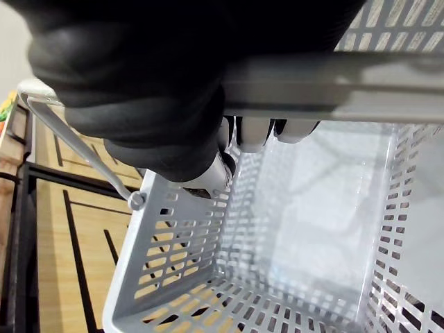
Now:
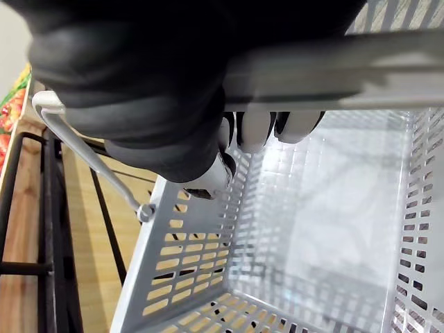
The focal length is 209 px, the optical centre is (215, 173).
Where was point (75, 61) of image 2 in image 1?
on the gripper
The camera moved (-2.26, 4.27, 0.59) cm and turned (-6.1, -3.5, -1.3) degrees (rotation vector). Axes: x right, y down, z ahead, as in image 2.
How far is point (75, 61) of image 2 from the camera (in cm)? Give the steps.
Match in image 1: it moves with the camera, so can't triangulate
Depth by eye: about 4.1 cm
